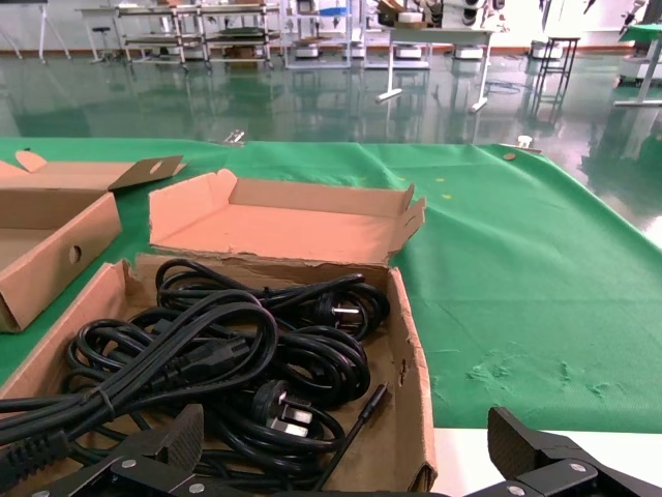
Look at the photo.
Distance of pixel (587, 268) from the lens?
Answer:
0.407 meters.
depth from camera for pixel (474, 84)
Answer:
3.823 meters.
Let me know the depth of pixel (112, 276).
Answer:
0.338 meters.
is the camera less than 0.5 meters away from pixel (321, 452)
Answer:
Yes.
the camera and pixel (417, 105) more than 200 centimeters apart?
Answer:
Yes.
